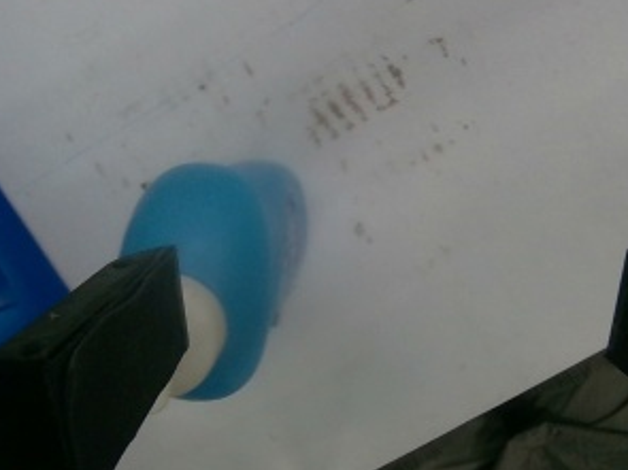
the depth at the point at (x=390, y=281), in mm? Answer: 314
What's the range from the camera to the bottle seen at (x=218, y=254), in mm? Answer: 149
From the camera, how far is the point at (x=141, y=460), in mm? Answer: 344
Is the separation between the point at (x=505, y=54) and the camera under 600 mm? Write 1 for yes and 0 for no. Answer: 1
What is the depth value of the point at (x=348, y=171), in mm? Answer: 305
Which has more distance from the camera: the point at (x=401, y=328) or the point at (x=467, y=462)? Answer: point at (x=467, y=462)
